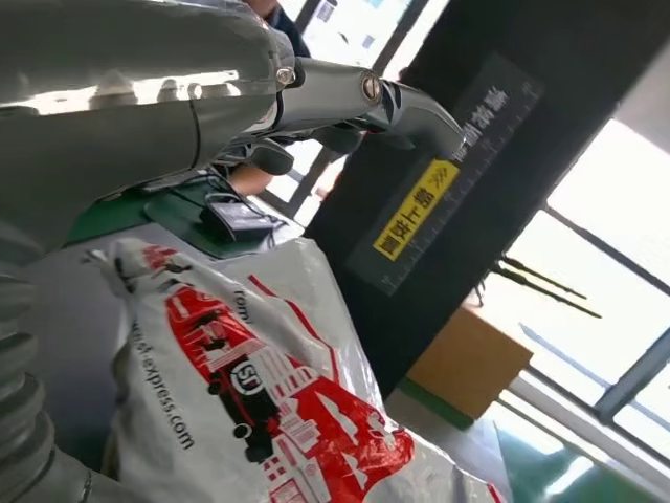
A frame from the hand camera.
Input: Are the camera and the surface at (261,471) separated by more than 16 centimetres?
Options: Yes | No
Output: Yes
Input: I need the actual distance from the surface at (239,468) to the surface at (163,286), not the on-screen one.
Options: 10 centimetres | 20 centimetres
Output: 10 centimetres
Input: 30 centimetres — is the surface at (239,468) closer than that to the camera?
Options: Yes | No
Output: Yes
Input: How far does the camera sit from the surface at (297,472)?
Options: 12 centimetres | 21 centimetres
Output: 21 centimetres
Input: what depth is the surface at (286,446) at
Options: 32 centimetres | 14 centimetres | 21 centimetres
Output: 21 centimetres
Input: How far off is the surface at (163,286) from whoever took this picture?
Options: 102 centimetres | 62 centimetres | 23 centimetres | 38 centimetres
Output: 23 centimetres
